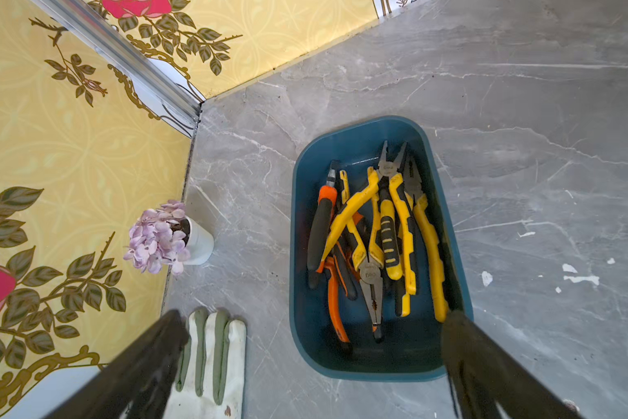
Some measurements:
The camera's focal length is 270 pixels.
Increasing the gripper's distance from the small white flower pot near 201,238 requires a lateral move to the right.
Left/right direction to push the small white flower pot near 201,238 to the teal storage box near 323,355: right.
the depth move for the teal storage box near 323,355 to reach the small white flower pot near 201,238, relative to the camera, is farther
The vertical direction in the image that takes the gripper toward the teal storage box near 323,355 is down.
